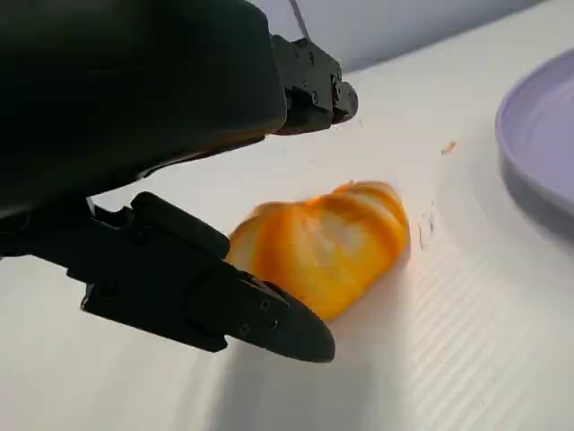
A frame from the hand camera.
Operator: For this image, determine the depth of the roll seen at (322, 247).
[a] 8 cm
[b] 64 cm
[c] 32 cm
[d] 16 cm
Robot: [d]
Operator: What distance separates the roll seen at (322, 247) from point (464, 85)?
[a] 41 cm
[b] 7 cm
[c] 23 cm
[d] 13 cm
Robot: [c]
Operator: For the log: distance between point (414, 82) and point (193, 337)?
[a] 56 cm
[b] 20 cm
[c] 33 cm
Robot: [c]
